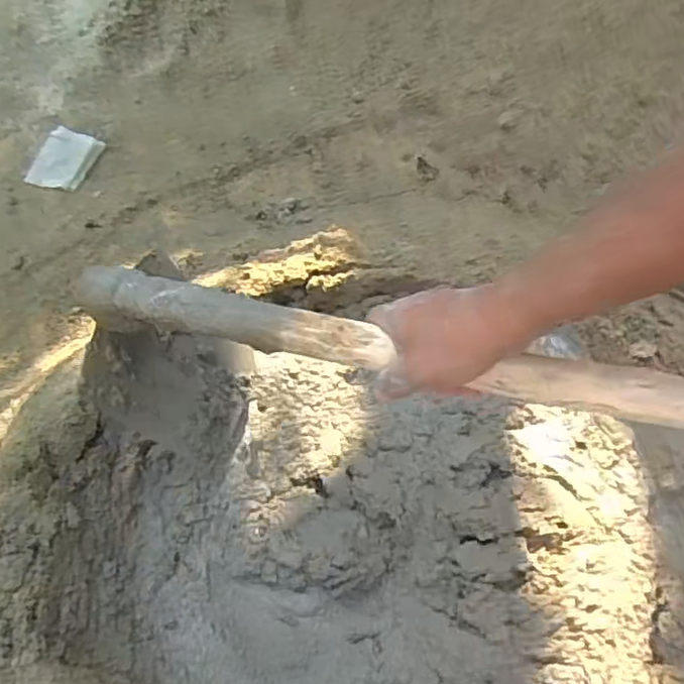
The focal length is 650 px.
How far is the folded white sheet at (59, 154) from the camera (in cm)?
127.3
